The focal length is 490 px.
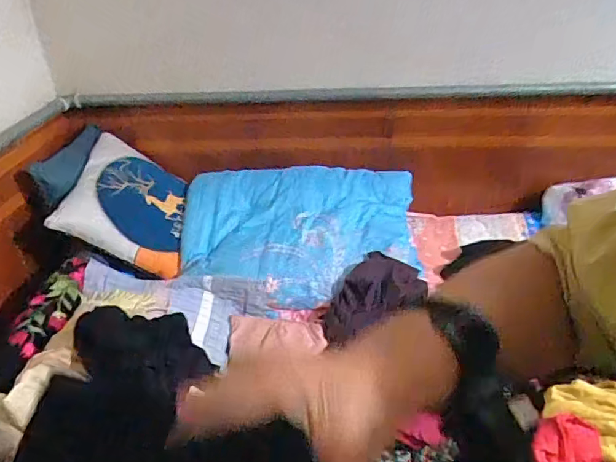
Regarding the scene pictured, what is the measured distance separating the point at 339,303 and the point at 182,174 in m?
0.759

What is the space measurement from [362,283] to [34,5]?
1077 mm

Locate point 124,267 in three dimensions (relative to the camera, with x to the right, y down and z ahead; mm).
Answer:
(-466, 93, 1253)

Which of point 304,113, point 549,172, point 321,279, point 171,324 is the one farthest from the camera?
point 549,172

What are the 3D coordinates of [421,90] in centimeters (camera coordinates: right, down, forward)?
(28.9, -36.0, 125.8)

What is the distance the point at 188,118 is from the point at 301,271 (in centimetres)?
54.4

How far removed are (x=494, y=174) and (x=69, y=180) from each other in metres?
1.237

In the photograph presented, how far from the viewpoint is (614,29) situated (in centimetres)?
103.0

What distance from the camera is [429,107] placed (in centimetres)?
129.8

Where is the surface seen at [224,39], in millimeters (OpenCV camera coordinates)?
(-179, -408, 1053)

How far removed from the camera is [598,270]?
29.3 centimetres

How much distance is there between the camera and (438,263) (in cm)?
135.5

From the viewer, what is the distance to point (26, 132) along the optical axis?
4.005 ft

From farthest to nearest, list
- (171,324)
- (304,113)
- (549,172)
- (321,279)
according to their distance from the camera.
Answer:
(549,172)
(304,113)
(321,279)
(171,324)

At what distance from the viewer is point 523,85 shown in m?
1.213

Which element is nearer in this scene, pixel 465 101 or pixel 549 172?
pixel 465 101

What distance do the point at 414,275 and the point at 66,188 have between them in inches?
35.74

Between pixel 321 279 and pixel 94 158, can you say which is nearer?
pixel 321 279

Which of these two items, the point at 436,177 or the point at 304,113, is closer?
the point at 304,113

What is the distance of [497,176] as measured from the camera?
156.6cm

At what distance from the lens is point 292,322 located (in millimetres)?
1188

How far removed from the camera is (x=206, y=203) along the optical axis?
1337mm

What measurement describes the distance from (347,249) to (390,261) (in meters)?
0.114
